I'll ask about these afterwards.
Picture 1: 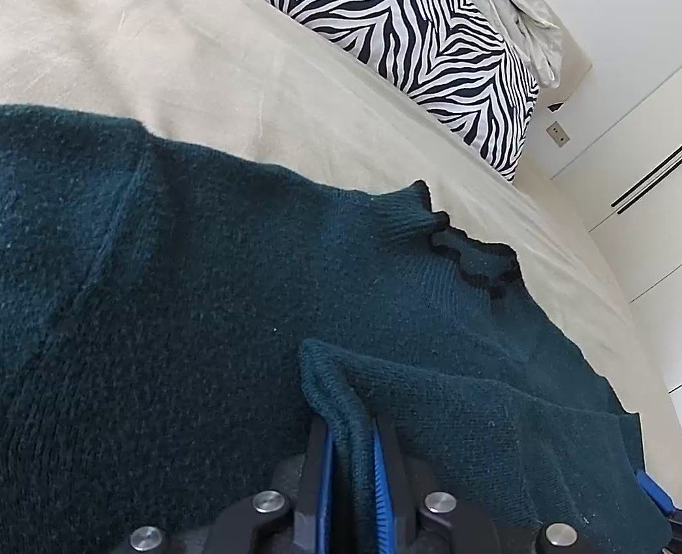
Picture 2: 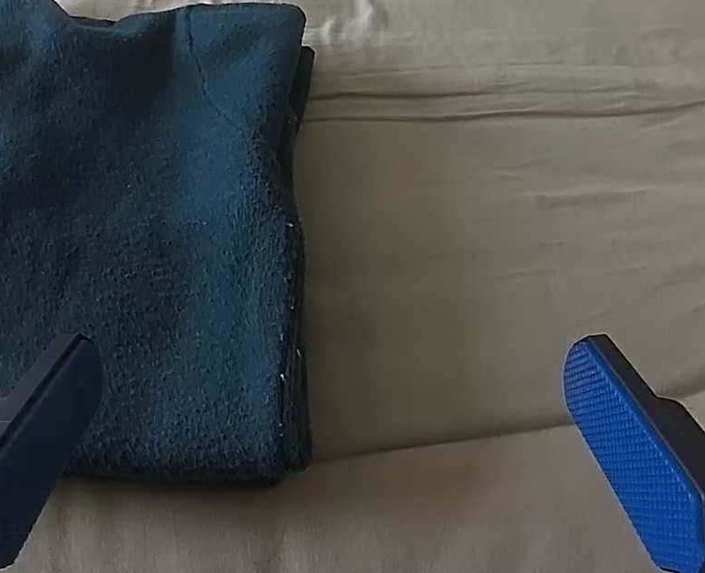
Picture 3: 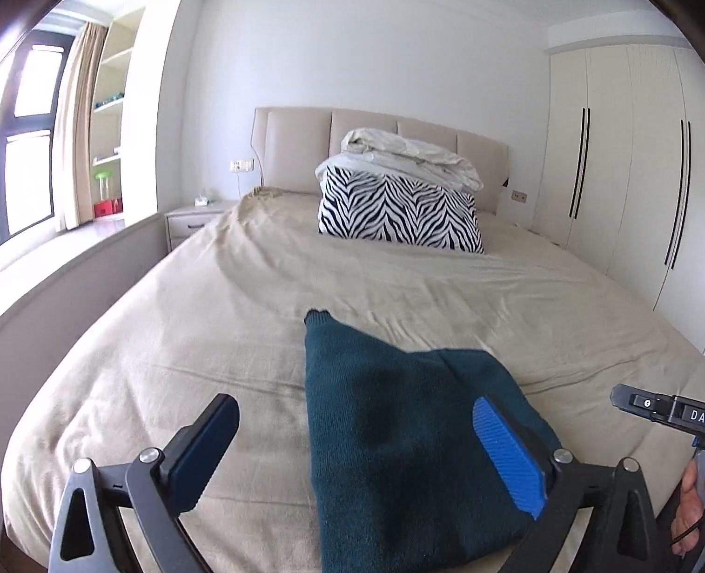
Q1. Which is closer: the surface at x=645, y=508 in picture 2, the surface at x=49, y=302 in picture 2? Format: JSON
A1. {"value": "surface at x=645, y=508 in picture 2"}

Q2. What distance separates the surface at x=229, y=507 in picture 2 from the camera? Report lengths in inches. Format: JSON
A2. {"value_in": 7}

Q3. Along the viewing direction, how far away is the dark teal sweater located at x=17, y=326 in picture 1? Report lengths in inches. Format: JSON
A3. {"value_in": 3}

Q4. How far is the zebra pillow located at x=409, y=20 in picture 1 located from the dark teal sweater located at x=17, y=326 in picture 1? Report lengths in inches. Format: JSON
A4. {"value_in": 26}

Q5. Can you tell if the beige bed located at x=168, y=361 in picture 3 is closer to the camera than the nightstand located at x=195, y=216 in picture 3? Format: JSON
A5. {"value": true}

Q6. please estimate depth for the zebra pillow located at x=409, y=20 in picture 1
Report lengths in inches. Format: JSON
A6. {"value_in": 21}

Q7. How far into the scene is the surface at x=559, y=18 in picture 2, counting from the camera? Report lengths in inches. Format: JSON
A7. {"value_in": 12}

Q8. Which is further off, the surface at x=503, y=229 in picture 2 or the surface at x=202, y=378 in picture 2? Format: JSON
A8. {"value": "surface at x=503, y=229 in picture 2"}

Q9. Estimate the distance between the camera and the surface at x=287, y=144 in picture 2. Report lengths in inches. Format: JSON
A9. {"value_in": 8}

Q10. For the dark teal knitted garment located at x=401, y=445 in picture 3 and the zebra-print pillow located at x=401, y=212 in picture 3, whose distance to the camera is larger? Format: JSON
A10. {"value": "zebra-print pillow"}

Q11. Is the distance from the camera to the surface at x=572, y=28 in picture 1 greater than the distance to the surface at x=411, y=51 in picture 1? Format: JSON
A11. {"value": true}

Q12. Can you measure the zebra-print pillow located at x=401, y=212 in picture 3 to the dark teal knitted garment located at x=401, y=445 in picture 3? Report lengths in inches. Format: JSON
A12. {"value_in": 32}

